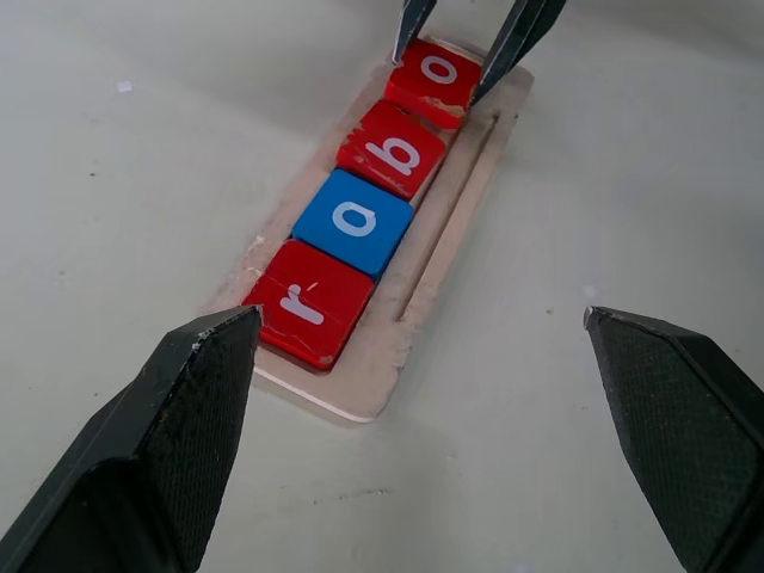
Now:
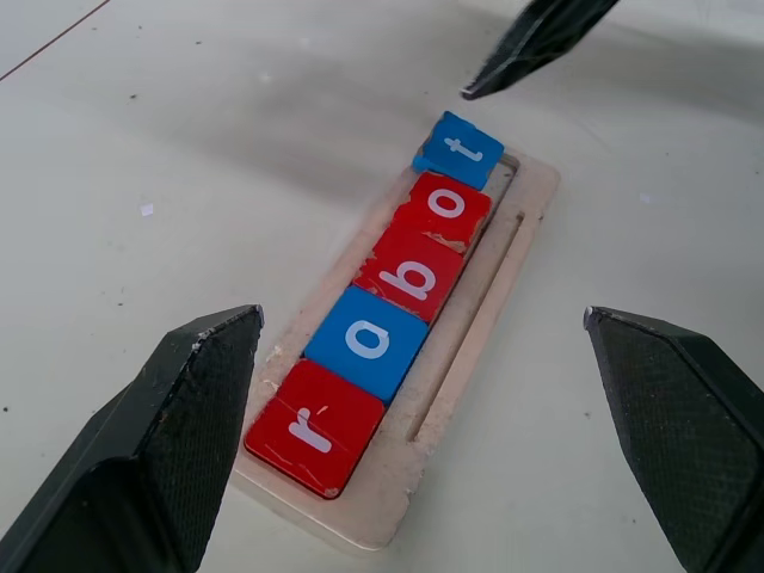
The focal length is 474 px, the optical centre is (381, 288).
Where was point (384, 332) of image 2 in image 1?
[371, 212]
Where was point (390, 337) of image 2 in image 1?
[377, 217]
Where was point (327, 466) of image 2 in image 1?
[320, 338]
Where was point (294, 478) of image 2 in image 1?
[285, 350]
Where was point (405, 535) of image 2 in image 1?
[395, 404]
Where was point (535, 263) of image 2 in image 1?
[512, 160]
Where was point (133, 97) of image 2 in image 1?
out of view
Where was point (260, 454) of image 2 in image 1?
hidden
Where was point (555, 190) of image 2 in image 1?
[530, 93]
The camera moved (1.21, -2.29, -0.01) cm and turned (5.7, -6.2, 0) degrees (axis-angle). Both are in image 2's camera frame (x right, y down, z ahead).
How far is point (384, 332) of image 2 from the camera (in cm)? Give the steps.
In image 1: (371, 212)
Lens distortion: small
With the camera's turn undone = (371, 212) rotated by (-5.7, 6.2, 0) degrees = (422, 260)
Parallax in y = 260 - 332 = -72 px
Pixels from centre = 260 - 288 = -28 px
Depth = (focal length * move down - pixels from centre * move ahead) / parallax = (474 * (-2.29) - (-28) * (-0.01)) / (-72) = (-1085.46 - 0.28) / (-72) = -1085.74 / (-72) = 15.1 cm
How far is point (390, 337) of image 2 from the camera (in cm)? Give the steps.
In image 1: (377, 217)
Lens distortion: small
With the camera's turn undone = (377, 217) rotated by (-5.7, 6.2, 0) degrees = (428, 264)
Parallax in y = 264 - 337 = -73 px
Pixels from centre = 264 - 288 = -24 px
Depth = (focal length * move down - pixels from centre * move ahead) / parallax = (474 * (-2.29) - (-24) * (-0.01)) / (-73) = (-1085.46 - 0.24) / (-73) = -1085.7 / (-73) = 14.9 cm
